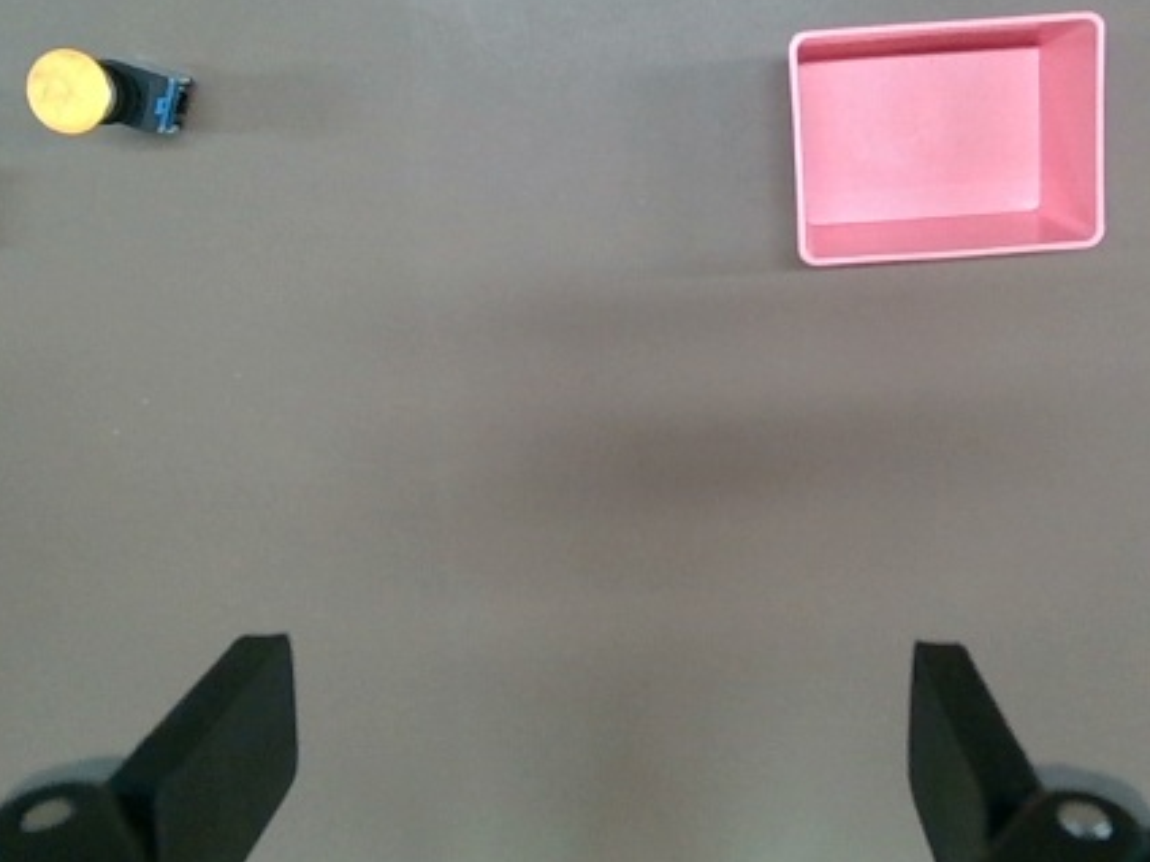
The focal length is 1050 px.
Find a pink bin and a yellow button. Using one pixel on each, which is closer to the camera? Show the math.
Pink bin: at (950, 139), depth ≈ 55.4 cm
Yellow button: at (69, 90), depth ≈ 48.0 cm
Comparison: 48.0 < 55.4
Answer: yellow button
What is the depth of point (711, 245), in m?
0.568
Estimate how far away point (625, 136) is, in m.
0.558
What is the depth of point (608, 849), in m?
0.639
